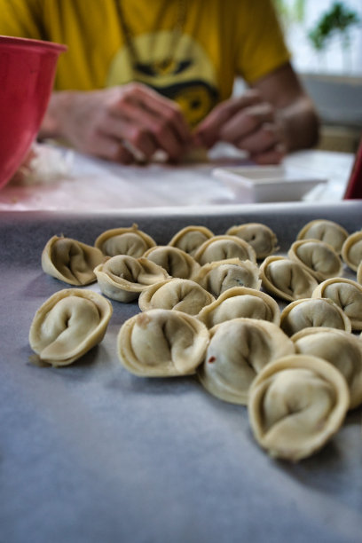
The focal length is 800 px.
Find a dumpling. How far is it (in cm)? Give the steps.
Location: (297, 405)
Edges: (268, 452), (326, 361)
Apparent size = √((326 - 268)² + (452 - 361)²) = 108 px
Actual size ≈ 4.2 cm
Distance from the camera = focal length · actual size / apparent size = 800 · 4.2 / 108 = 31.1 cm
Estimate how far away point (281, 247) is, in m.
0.447
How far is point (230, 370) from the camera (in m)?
0.328
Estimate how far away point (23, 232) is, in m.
0.421
